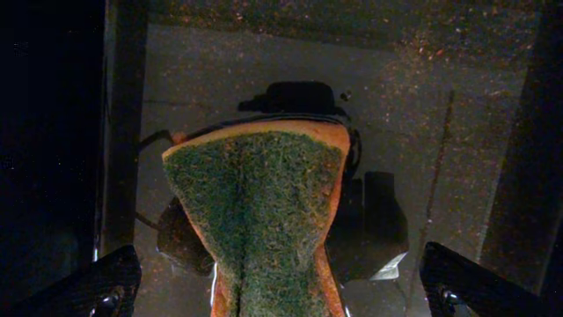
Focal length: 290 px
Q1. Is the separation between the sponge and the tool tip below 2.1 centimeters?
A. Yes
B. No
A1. B. No

